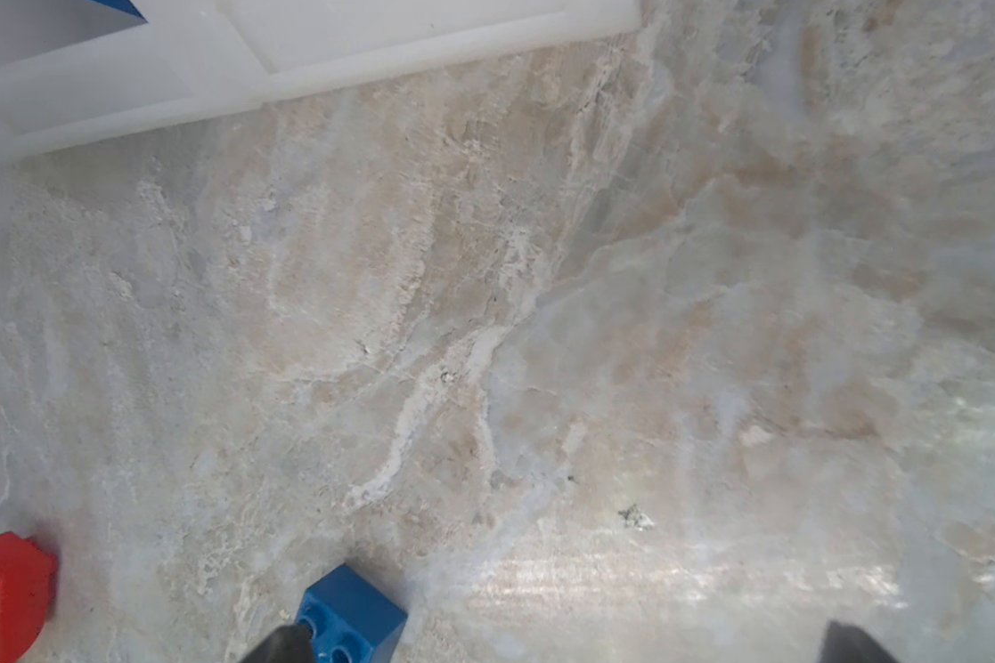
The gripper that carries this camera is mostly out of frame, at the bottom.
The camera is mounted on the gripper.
Compute the depth of the loose blue brick at (348, 635) in camera coordinates. Report lengths in meters. Answer: Approximately 0.200 m.
Is the loose blue brick at (348, 635) located at the right of the gripper, in this picture? Answer: no
